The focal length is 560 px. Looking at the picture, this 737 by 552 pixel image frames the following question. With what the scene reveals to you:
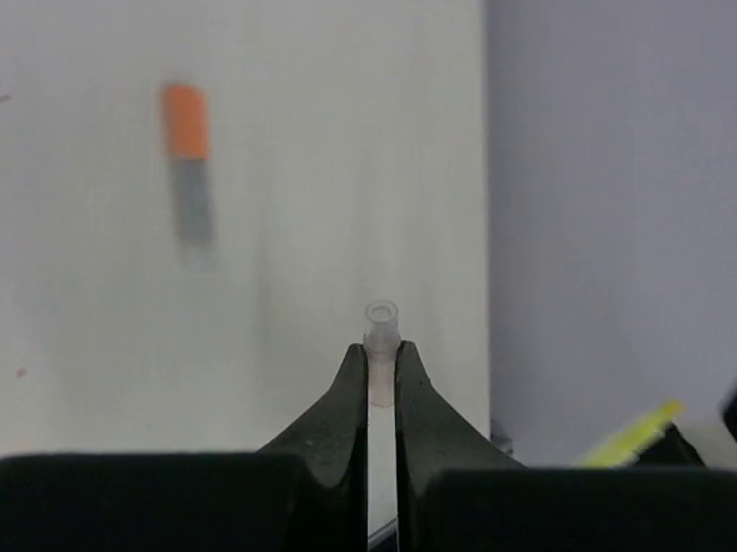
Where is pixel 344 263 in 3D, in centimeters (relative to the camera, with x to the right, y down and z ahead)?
(-2.2, -1.1, 50.4)

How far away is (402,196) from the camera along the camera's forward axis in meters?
0.582

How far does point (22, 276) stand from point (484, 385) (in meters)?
0.577

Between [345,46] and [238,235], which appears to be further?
[345,46]

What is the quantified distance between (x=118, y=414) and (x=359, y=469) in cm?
30.4

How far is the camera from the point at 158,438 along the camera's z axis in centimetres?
35.2

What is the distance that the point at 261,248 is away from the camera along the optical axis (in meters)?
0.424

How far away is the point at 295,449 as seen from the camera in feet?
0.265

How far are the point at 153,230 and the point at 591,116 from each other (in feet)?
1.924

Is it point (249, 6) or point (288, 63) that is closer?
point (249, 6)

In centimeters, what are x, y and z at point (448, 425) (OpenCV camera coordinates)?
(1.3, 2.4, 9.0)

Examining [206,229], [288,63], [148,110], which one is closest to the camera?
[148,110]

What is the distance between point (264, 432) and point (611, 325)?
1.606ft

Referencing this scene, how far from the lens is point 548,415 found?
763mm

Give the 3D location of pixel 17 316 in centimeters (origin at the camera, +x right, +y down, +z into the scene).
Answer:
(-17.9, 2.1, 29.0)

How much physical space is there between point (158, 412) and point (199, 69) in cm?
22.7

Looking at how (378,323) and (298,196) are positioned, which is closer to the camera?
(378,323)

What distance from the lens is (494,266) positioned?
0.802 m

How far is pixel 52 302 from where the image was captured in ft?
0.996

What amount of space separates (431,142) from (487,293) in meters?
0.229

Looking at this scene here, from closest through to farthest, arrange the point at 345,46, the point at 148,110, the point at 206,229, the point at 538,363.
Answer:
the point at 148,110 < the point at 206,229 < the point at 345,46 < the point at 538,363

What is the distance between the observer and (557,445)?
0.758 m

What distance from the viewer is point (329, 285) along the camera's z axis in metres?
0.487
